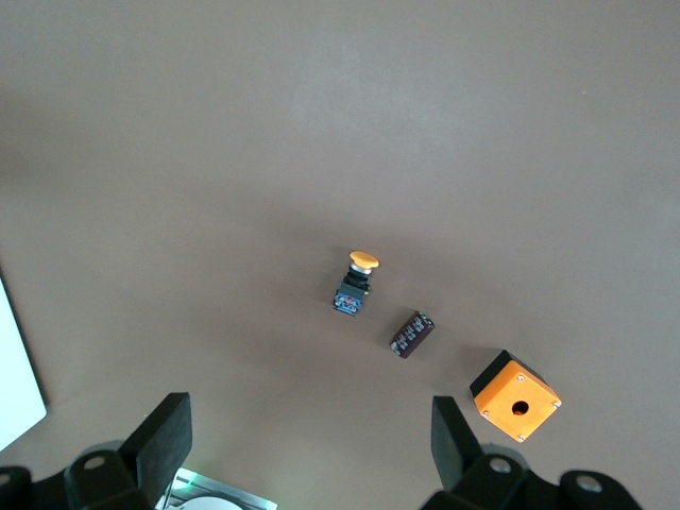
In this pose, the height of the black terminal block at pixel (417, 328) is twenty-nine millimetres.
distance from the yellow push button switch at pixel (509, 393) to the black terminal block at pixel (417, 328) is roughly one hundred forty millimetres
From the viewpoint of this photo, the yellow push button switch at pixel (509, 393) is five hundred twenty millimetres away.
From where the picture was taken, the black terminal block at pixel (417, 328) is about five hundred forty-five millimetres away.
